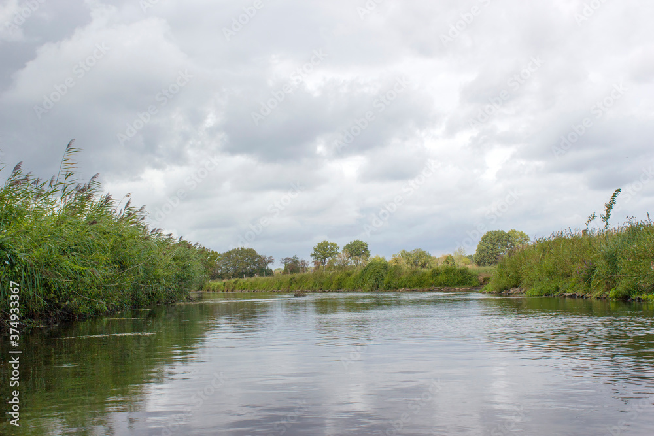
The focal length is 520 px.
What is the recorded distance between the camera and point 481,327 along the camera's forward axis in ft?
39.8

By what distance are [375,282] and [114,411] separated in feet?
150

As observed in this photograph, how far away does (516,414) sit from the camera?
4.66m

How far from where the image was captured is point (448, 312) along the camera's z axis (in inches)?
683

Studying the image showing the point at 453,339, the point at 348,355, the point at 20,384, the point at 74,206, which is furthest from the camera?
the point at 74,206

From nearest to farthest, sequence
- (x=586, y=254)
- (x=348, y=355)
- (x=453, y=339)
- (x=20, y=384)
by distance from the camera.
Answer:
1. (x=20, y=384)
2. (x=348, y=355)
3. (x=453, y=339)
4. (x=586, y=254)

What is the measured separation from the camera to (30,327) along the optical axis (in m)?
12.9

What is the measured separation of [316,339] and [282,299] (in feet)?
80.1

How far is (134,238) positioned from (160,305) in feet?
38.8

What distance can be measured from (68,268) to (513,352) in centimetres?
903

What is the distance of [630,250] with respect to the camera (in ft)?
62.5

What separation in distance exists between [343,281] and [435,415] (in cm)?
4968

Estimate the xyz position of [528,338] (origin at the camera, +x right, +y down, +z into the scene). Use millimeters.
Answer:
(3807, 2283, 9875)

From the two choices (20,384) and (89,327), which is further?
(89,327)

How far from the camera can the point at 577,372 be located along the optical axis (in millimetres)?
6422

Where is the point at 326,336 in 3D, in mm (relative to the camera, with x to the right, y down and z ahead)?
(-21, 2521, 11086)

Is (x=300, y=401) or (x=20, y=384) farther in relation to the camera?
(x=20, y=384)

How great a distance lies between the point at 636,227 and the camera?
824 inches

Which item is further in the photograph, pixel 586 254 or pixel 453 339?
pixel 586 254

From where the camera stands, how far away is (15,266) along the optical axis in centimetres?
980

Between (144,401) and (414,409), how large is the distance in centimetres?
268

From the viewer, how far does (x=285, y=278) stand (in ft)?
207

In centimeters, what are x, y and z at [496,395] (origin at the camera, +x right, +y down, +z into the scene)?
(173, 182, 535)
